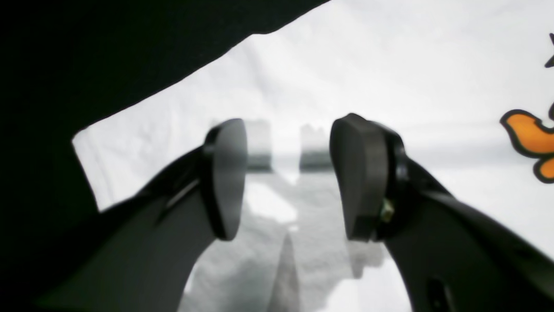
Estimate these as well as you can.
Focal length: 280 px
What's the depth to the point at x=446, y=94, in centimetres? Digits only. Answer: 16.4
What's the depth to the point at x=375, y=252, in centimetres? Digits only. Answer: 15.6
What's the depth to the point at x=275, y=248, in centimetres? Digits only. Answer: 17.3
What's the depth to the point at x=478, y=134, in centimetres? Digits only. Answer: 15.4
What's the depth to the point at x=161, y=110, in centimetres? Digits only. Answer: 20.9
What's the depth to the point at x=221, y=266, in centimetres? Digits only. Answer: 17.8
